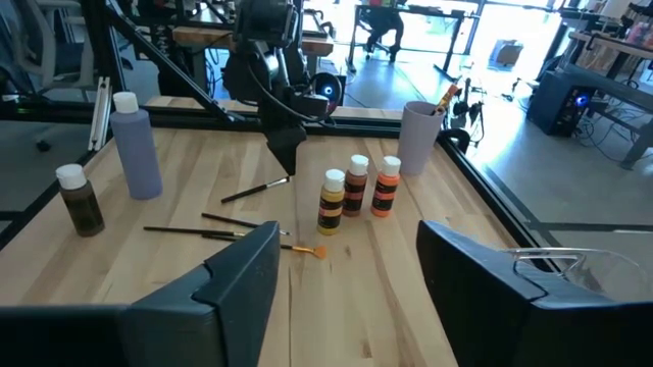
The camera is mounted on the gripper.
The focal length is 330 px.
Output the position of the purple cup relative to the camera: x, y, z in centimetres, axes x right, y down, z forward.
Answer:
(17.6, -10.3, 60.6)
